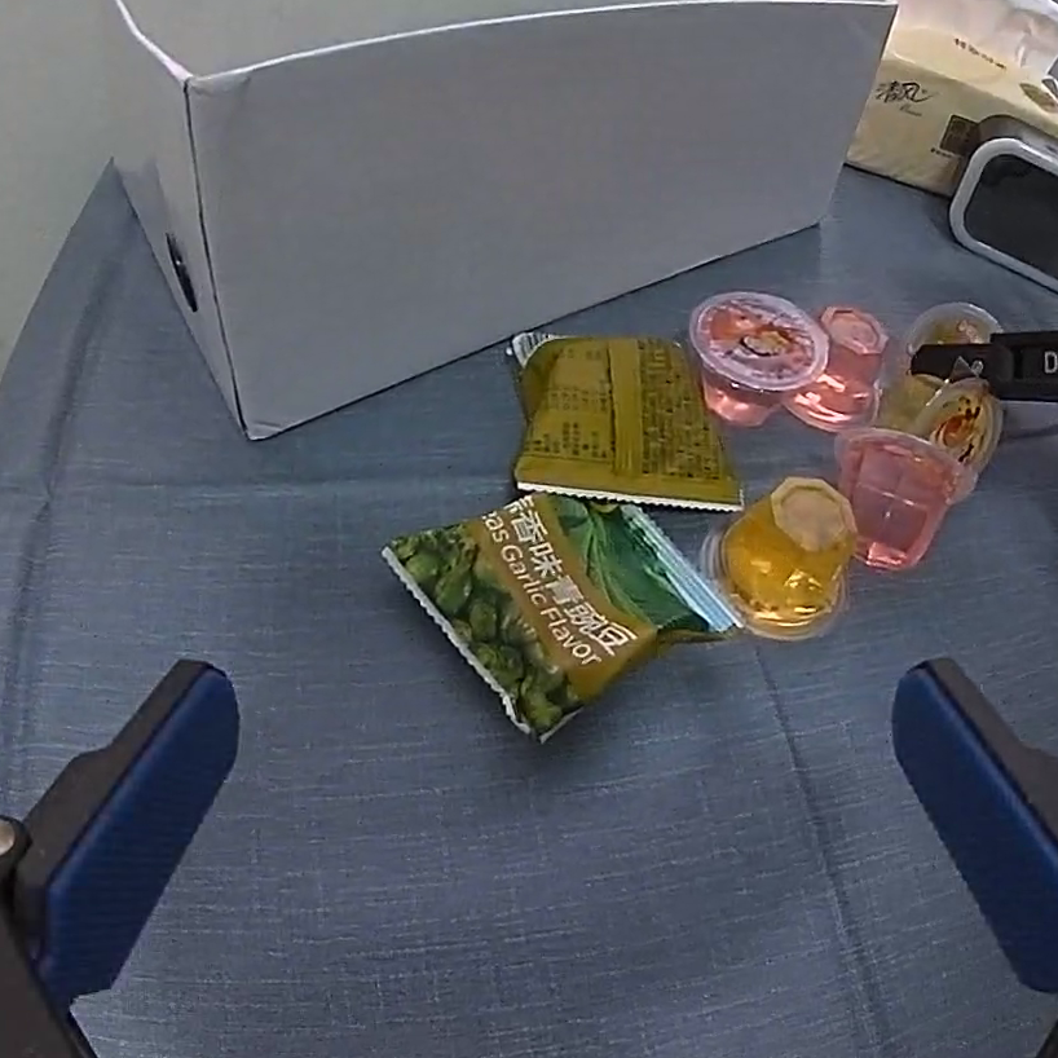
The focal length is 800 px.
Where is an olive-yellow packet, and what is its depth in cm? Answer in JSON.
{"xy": [618, 419], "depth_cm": 23.3}
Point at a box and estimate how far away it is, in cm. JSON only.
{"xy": [424, 122], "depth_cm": 19.5}
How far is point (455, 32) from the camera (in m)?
0.18
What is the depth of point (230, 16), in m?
0.31
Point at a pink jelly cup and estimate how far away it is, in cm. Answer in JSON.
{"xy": [898, 483], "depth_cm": 22.5}
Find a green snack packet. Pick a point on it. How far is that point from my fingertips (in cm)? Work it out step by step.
Where the fingertips would meet: at (573, 642), depth ≈ 13.1 cm
Green snack packet: at (554, 594), depth ≈ 19.6 cm
Forward = object depth − fingertip depth = 19.6 − 13.1 = 6.5 cm
Right of the fingertips ≈ -0.5 cm
Down from the fingertips ≈ 0.5 cm
Straight-line distance = √(forward² + right² + down²) = √(6.5² + (-0.5)² + 0.5²) = 6.5 cm
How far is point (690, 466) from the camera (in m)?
0.24
